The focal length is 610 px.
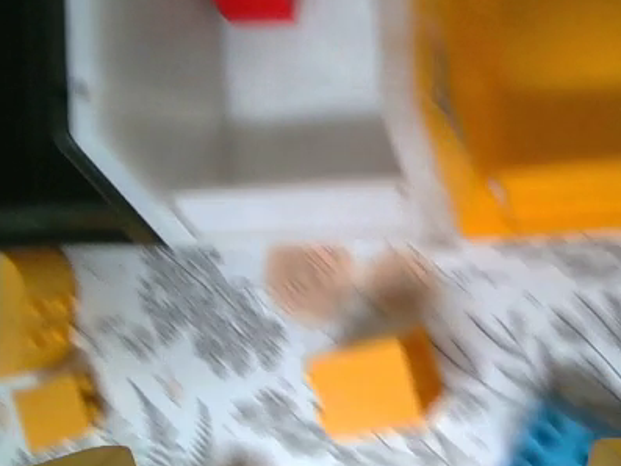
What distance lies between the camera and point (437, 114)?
16.0cm

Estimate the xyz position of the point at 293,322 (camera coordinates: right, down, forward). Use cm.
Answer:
(-0.7, 3.9, 26.9)

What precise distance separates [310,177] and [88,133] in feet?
0.292

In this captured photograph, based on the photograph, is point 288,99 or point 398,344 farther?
point 288,99

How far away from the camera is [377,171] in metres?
0.246

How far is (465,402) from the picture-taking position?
23.6cm

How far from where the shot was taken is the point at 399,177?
0.654 ft

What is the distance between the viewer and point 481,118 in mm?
186

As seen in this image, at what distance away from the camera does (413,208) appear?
7.77 inches

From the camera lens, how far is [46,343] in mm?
311

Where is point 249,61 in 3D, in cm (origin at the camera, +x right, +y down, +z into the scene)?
(-2.6, -7.5, 27.0)

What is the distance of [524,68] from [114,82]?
0.145 m

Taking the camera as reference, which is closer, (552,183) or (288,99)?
(552,183)

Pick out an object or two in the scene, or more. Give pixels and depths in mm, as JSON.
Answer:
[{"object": "white bin", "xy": [312, 60], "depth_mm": 257}]

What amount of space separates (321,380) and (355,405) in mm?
16

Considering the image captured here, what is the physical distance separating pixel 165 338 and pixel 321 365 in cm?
10.4

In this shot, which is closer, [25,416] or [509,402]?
[509,402]

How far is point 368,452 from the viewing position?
0.255 metres
